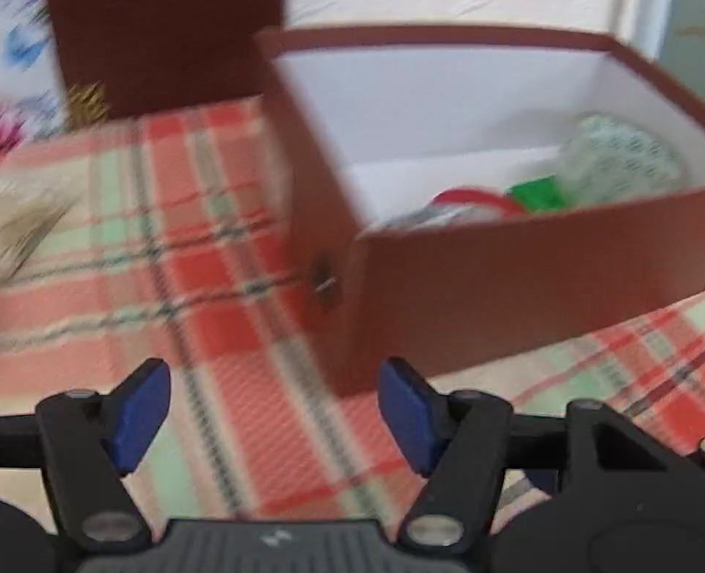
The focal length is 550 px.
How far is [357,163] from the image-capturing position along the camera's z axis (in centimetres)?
38.0

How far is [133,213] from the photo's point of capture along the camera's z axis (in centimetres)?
33.3

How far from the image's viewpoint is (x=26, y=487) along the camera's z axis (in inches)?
7.63

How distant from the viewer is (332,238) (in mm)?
208

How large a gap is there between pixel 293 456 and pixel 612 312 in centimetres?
19.0

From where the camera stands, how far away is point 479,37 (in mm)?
337

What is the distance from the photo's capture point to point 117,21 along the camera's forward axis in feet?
1.225

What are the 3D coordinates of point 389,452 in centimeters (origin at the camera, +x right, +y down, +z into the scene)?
(1.8, 7.3, 23.3)

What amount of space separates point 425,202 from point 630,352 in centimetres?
16.8

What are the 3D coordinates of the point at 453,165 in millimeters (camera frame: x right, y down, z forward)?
(76, -89, 397)

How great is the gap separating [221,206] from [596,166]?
9.59 inches

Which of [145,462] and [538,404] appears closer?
[145,462]

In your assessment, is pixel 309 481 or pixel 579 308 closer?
pixel 309 481

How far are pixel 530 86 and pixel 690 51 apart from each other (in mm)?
590

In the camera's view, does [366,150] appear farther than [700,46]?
No

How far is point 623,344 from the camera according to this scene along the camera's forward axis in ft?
0.948

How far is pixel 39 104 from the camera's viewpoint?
0.386 m

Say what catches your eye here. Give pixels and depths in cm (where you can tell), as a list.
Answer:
- brown box [544, 281]: 23.0 cm
- patterned tape roll [618, 156]
- green packet [537, 193]: 34.9 cm
- red tape roll [471, 200]: 33.7 cm
- checked tablecloth [177, 237]: 32.1 cm
